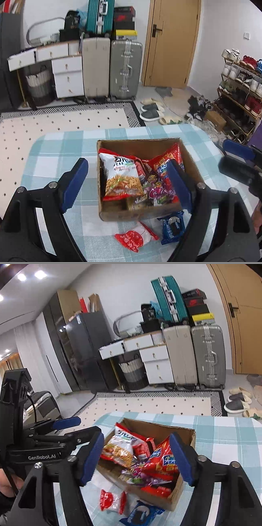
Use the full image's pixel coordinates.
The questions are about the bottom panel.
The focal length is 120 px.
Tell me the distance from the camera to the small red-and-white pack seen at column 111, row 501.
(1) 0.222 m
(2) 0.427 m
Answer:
1
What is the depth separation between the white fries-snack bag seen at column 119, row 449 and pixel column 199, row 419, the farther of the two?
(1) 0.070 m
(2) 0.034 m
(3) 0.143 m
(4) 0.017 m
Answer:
3
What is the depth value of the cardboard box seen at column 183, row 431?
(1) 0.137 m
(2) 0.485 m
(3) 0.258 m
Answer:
3
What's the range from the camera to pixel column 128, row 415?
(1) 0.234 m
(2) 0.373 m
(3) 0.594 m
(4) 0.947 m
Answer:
3
